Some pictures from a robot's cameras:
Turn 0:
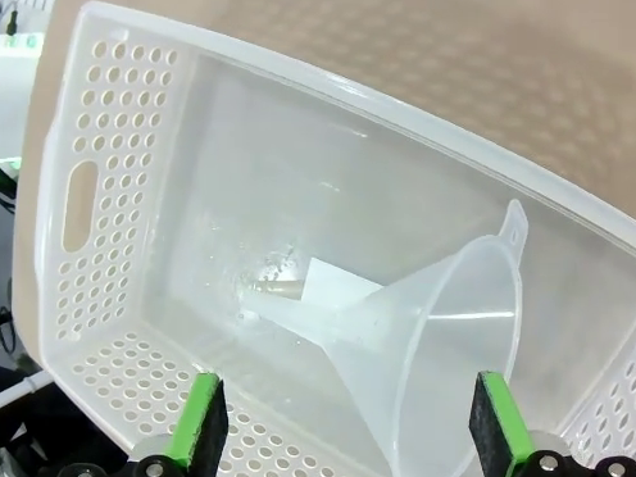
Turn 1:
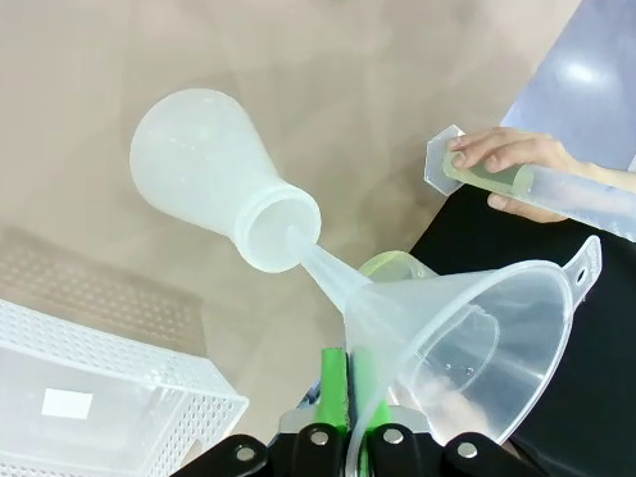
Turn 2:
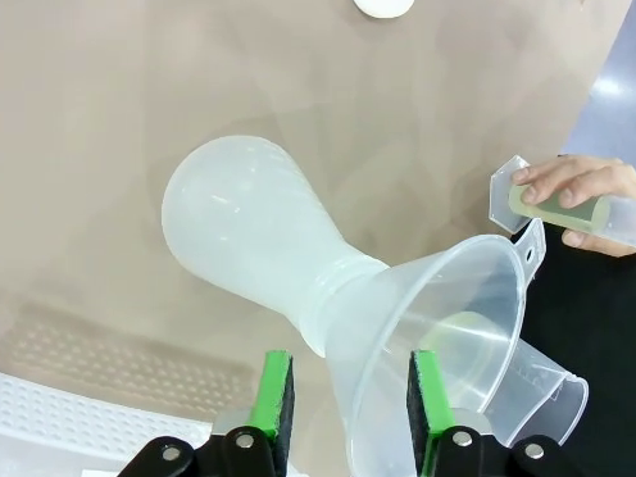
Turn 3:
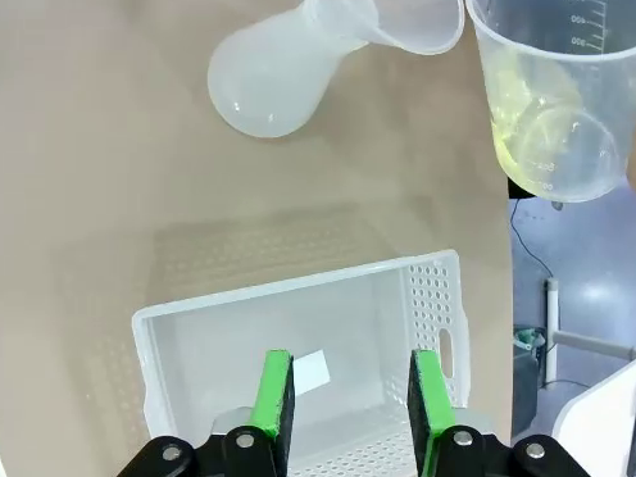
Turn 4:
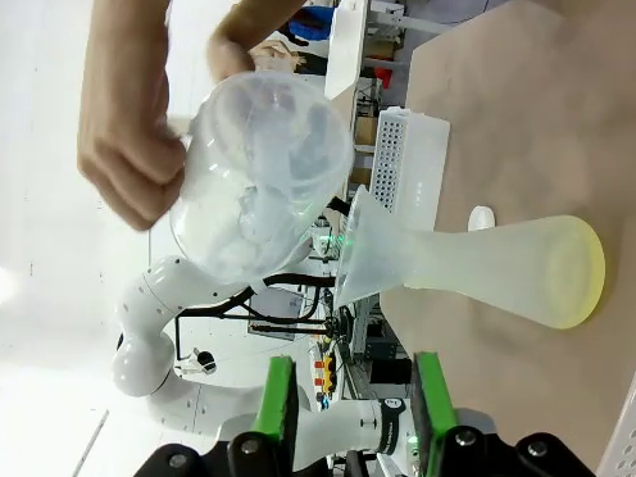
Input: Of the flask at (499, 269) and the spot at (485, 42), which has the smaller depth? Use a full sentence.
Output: Between the flask at (499, 269) and the spot at (485, 42), the one closer to the camera is the flask at (499, 269).
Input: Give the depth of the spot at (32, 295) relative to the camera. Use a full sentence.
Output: Relative to the camera, the spot at (32, 295) sits at a depth of 4249 millimetres.
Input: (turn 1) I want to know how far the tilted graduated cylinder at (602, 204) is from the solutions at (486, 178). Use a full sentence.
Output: A string stretched from the tilted graduated cylinder at (602, 204) to the solutions at (486, 178) would measure 106 millimetres.
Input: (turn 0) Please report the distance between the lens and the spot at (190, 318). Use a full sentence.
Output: In camera coordinates, the spot at (190, 318) has a depth of 282 millimetres.
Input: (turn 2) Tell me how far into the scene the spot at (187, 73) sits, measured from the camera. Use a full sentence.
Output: The spot at (187, 73) appears at a camera distance of 280 millimetres.
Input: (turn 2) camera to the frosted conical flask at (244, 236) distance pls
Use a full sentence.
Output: The range from the camera to the frosted conical flask at (244, 236) is 234 millimetres.
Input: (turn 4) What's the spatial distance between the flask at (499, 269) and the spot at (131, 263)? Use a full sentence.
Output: A string stretched from the flask at (499, 269) to the spot at (131, 263) would measure 4594 millimetres.
